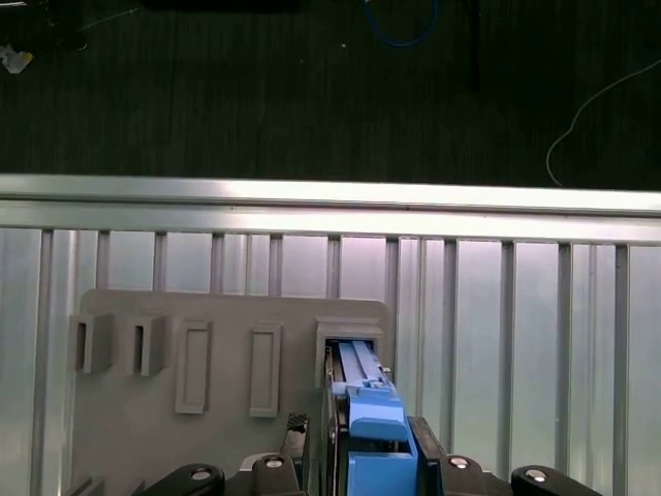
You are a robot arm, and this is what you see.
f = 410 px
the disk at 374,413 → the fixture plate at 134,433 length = 22 centimeters
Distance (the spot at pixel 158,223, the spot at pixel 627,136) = 128 centimeters
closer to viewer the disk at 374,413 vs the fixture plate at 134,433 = the disk
